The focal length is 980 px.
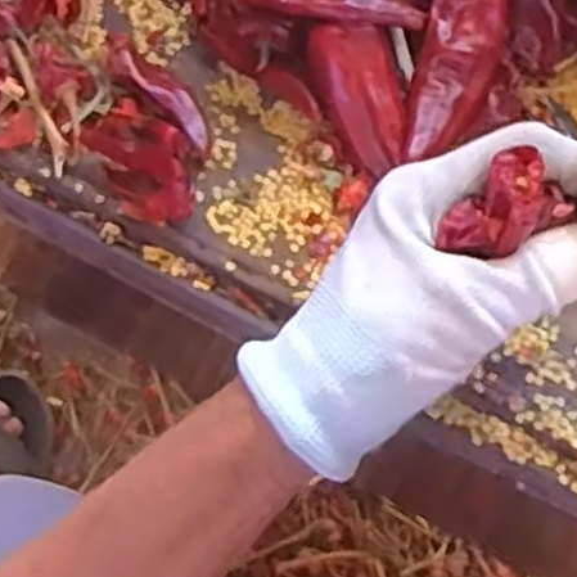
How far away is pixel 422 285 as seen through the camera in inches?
11.83

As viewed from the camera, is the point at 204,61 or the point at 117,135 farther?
the point at 204,61

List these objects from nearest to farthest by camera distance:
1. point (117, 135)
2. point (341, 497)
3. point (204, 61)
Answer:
point (117, 135), point (204, 61), point (341, 497)

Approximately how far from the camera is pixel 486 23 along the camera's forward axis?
411 mm

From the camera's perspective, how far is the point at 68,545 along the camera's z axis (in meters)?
0.320

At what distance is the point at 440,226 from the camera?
307 millimetres

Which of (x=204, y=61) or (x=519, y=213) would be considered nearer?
(x=519, y=213)

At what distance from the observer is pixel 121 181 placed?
0.430m

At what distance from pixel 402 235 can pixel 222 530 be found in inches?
4.37

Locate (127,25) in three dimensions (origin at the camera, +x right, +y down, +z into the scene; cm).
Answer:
(-7.6, -12.6, 46.3)

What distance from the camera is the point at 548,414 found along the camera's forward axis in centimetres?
37.7

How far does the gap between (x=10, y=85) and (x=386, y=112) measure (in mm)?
168

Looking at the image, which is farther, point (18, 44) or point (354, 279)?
point (18, 44)

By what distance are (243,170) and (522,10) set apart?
14.4 cm

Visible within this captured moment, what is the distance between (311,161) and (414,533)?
0.415 m

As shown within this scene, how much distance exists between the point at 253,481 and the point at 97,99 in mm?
202

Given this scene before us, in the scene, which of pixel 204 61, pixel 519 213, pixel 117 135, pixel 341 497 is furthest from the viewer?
pixel 341 497

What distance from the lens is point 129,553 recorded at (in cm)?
31.8

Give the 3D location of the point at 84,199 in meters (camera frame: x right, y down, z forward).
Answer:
(-0.088, -0.039, 0.429)

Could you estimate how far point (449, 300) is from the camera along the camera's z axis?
297mm

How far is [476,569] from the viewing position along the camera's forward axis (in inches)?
29.65

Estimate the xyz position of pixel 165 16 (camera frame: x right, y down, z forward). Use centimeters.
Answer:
(-5.9, -13.0, 46.4)

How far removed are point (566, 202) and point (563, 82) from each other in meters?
0.150
